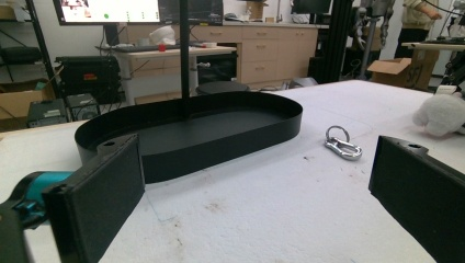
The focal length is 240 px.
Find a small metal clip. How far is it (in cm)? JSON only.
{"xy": [338, 145], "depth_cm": 28.9}
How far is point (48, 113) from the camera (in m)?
1.215
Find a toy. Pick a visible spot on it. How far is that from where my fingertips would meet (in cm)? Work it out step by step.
Where the fingertips would meet: at (254, 144), depth ≈ 11.2 cm
Toy: at (440, 114), depth ≈ 30.2 cm
Forward = object depth − fingertip depth = 30.2 − 11.2 = 19.0 cm
Right of the fingertips ≈ 25.7 cm
Down from the fingertips ≈ -2.7 cm
Distance = √(forward² + right² + down²) = √(19.0² + 25.7² + (-2.7)²) = 32.1 cm
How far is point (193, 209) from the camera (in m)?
0.189
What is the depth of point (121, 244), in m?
0.157
